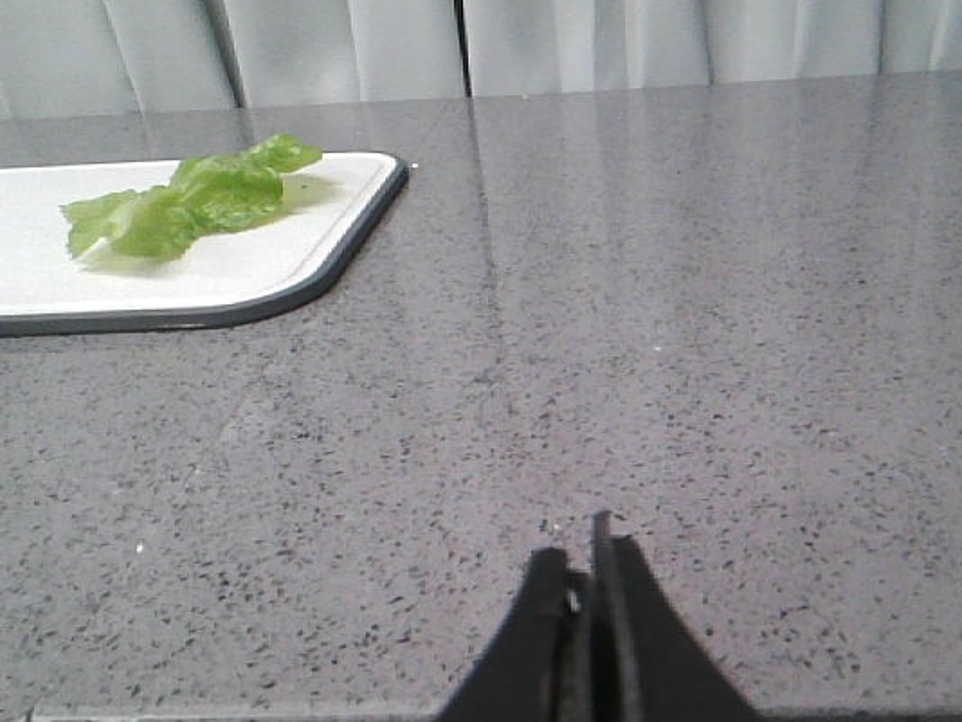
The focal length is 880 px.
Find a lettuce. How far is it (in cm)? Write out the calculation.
Position in the image: (213, 193)
Endpoints: (69, 251), (322, 156)
Size in the image = √((322 − 69)² + (251 − 156)²) = 270 px
Real size ≈ 13.5 cm
Distance from the camera = focal length × real size / size in the image = 880 × 13.5 / 270 = 44.0 cm
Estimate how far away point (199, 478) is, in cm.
27.4
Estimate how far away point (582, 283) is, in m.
0.39
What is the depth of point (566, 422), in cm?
28.9
